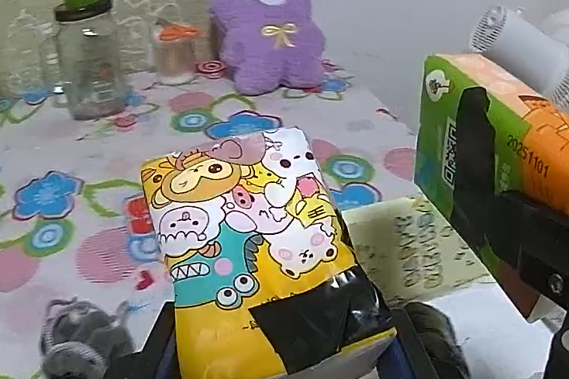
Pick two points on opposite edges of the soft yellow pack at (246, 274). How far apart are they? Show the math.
Physical span ~ 4.4 cm
Opposite edges: (174, 289), (354, 253)
Span in pixels = sqrt((354 - 174)**2 + (289 - 253)**2) = 184 px
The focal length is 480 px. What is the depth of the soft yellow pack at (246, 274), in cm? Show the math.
Depth = focal length * physical span / span in pixels = 480 * 4.4 / 184 = 11.5 cm
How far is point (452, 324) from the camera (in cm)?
29.3
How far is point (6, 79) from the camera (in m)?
0.619
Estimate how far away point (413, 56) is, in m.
0.817
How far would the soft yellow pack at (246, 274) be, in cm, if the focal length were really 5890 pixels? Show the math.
Depth = focal length * physical span / span in pixels = 5890 * 4.4 / 184 = 140.8 cm
